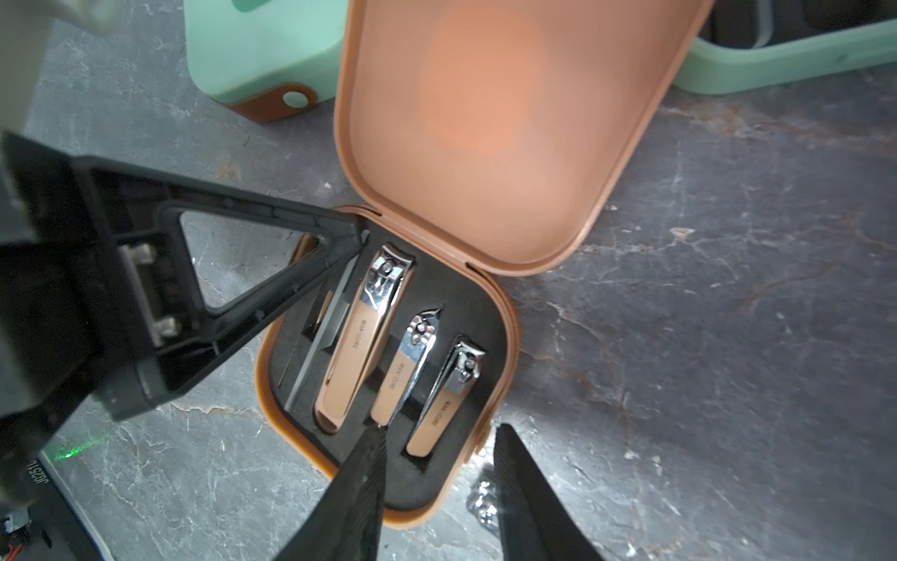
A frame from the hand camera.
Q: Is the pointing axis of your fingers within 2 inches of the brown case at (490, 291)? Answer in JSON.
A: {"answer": true}
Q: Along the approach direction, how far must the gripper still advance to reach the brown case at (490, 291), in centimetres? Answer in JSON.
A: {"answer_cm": 4.2}
